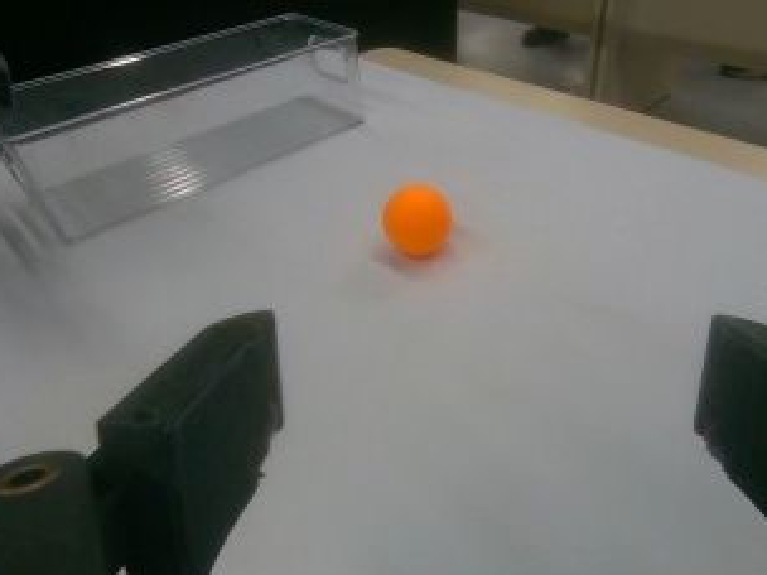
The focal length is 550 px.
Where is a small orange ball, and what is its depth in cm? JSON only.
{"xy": [417, 218], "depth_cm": 30.6}
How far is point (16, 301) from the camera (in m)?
0.315
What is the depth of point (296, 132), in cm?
43.8
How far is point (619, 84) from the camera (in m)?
1.822
